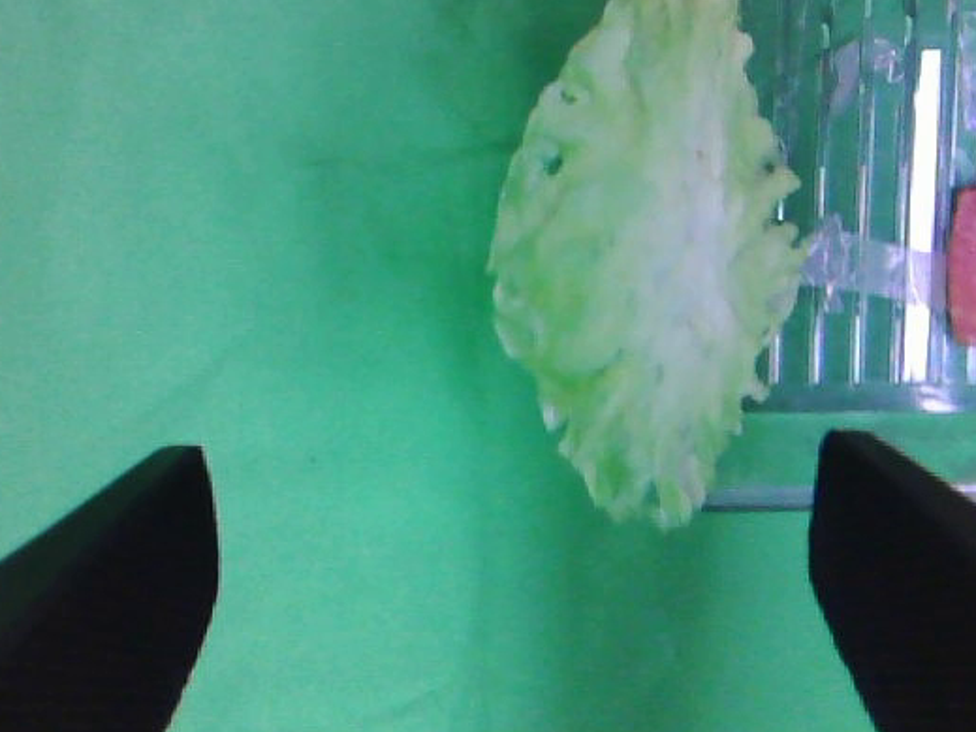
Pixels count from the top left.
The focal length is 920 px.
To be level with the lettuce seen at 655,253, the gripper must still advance 3 inches.
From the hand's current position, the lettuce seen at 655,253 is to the right.
